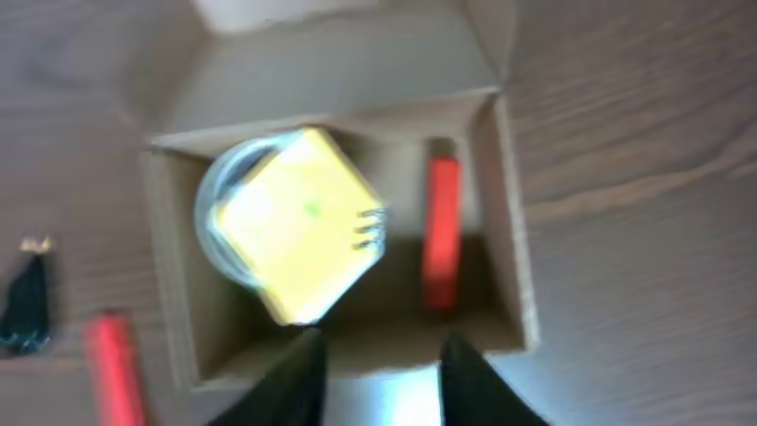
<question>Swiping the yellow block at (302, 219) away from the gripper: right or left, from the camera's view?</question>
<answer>Left</answer>
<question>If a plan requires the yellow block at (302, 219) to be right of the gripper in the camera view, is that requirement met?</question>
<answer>No</answer>
